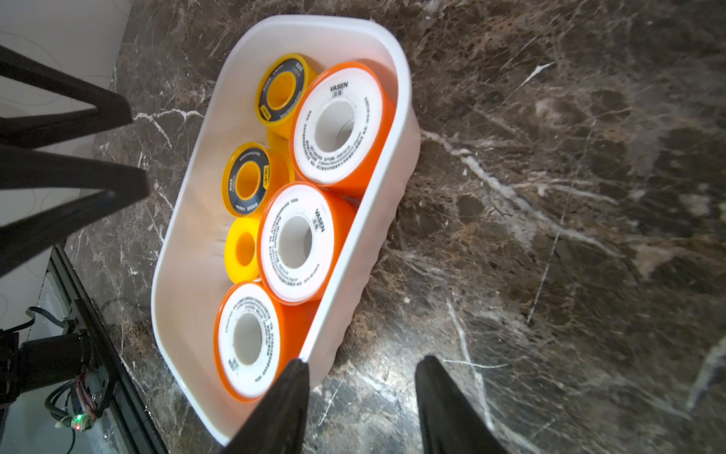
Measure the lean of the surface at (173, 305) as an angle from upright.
13°
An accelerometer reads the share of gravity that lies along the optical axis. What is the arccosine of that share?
28°
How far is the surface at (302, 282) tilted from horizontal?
8°
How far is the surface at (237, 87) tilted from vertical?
8°
